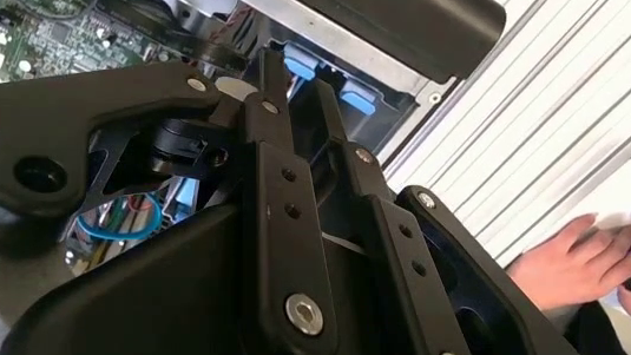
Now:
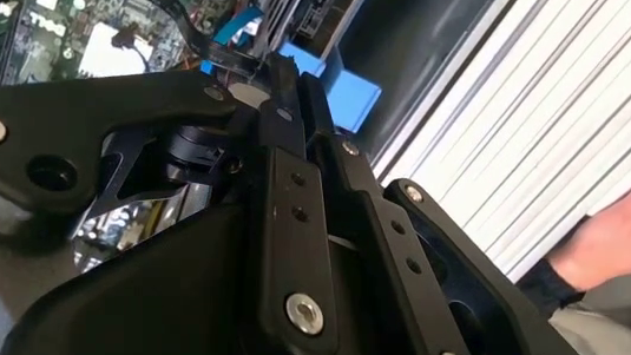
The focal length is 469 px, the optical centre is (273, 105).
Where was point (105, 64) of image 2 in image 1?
hidden
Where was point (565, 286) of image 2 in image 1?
hidden
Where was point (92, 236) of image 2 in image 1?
hidden
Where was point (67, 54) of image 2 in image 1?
hidden
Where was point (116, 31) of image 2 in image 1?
hidden
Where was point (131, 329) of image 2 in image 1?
on the gripper
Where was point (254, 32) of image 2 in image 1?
hidden
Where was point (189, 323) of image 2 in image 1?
on the gripper
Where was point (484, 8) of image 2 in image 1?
[375, 150]
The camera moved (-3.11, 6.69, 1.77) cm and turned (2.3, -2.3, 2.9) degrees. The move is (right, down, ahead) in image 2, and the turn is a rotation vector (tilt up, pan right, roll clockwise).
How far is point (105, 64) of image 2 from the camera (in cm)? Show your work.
Match in image 1: hidden, so can't triangulate
Depth by eye ≈ 35.3 cm
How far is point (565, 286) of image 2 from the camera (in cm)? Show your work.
Match in image 1: hidden, so can't triangulate
Depth by eye ≈ 58.4 cm
